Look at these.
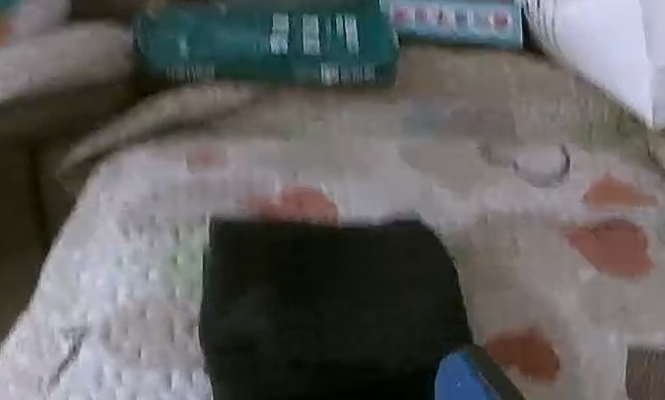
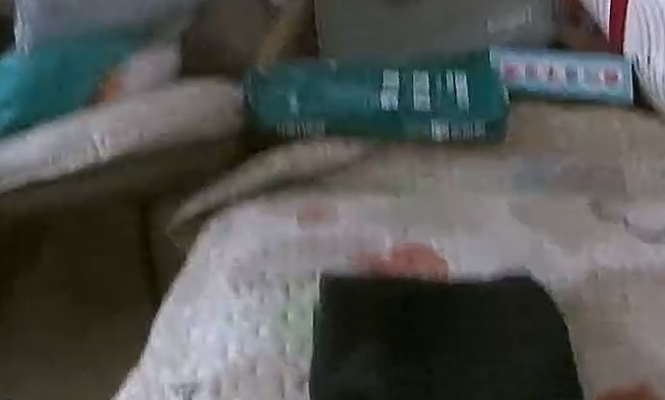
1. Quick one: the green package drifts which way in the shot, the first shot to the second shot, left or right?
right
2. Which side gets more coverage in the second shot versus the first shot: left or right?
left
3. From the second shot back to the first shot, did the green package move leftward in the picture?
yes
